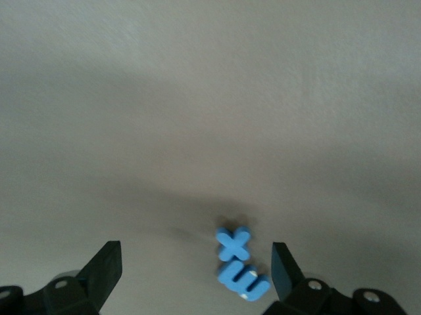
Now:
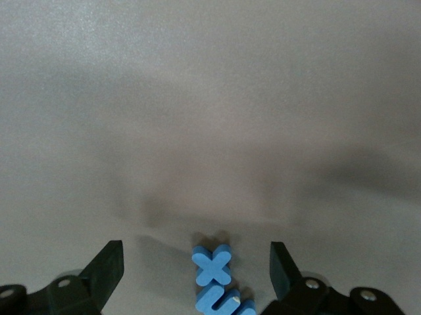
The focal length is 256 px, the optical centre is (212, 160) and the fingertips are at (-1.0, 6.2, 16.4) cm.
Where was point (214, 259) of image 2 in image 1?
[235, 239]
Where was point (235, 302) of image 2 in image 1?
[252, 276]
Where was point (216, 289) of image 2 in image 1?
[236, 264]
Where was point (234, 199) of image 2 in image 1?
[252, 188]
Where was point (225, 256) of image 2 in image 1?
[244, 236]
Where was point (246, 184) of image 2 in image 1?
[262, 175]
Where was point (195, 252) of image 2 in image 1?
[218, 232]
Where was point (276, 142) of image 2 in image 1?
[289, 139]
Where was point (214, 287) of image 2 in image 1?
[234, 262]
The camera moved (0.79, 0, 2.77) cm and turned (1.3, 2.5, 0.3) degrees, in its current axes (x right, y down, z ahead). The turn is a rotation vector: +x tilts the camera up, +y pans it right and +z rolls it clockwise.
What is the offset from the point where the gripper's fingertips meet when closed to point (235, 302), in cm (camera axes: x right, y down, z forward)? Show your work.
In image 1: (252, 276)
Lens distortion: small
With the camera's turn undone = (252, 276) rotated by (-1.3, -2.5, -0.3) degrees = (242, 282)
Disparity in y = 282 - 302 = -20 px
Pixels from centre = 282 - 160 = 122 px
Depth = (focal length × move down - pixels from centre × move ahead) / disparity = (256 × 0 - 122 × 2.77) / (-20) = (0 - 337.94) / (-20) = -337.94 / (-20) = 16.9 cm
Right of the camera = (x - centre x) × depth / focal length = (235 - 212) × 16.9 / 256 = 1.5 cm
Down from the camera = (y - centre y) × depth / focal length = (302 - 160) × 16.9 / 256 = 9.4 cm
From the fingertips = (right, down, depth) - fingertips = (1.5, 9.4, 16.9) - (-1.0, 6.2, 16.4) = (2.5, 3.2, 0.5) cm
Is that point where the fingertips would close? no
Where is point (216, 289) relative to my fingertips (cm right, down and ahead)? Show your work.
In image 1: (236, 264)
Lens distortion: small
With the camera's turn undone = (236, 264) rotated by (-1.3, -2.5, -0.3) degrees = (226, 270)
Disparity in y = 270 - 289 = -19 px
Pixels from centre = 270 - 160 = 110 px
Depth = (focal length × move down - pixels from centre × move ahead) / disparity = (256 × 0 - 110 × 2.77) / (-19) = (0 - 304.7) / (-19) = -304.7 / (-19) = 16.0 cm
Right of the camera = (x - centre x) × depth / focal length = (216 - 212) × 16.0 / 256 = 0.2 cm
Down from the camera = (y - centre y) × depth / focal length = (289 - 160) × 16.0 / 256 = 8.1 cm
From the fingertips = (right, down, depth) - fingertips = (0.2, 8.1, 16.0) - (-1.0, 6.2, 16.4) = (1.2, 1.9, -0.4) cm
Is that point where the fingertips would close? no
